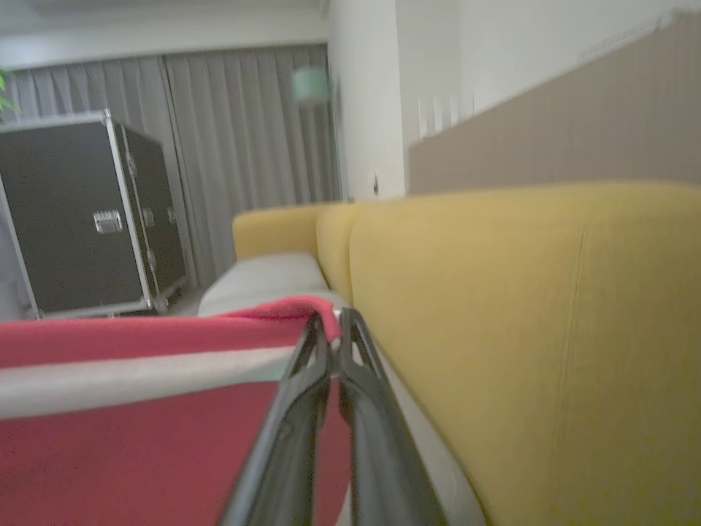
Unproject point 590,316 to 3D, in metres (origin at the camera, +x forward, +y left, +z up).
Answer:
(0.336, -0.219, -0.050)

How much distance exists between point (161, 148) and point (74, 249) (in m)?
1.139

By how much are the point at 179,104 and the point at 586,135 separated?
125.82 inches

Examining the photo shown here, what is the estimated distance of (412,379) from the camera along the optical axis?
27.27 inches

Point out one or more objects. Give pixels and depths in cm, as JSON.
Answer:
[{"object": "yellow sofa backrest", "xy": [556, 328], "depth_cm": 35.0}]

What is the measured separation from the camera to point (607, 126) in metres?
0.629

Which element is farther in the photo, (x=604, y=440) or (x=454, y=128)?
(x=454, y=128)

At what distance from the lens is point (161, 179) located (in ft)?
9.042

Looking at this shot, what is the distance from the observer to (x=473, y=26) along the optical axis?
145.5cm

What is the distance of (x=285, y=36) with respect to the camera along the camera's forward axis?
303.7 centimetres

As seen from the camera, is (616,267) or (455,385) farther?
(455,385)

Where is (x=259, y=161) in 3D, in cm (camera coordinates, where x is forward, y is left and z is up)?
(320.1, 79.9, 88.8)

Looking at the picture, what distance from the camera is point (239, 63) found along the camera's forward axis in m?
3.085

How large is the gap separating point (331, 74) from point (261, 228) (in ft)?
5.102

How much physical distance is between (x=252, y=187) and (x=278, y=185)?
0.232m

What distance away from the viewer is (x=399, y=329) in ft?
2.530

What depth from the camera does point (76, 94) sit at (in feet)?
9.448

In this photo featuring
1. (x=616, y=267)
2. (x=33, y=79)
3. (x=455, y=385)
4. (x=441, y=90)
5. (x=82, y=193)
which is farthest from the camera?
(x=33, y=79)
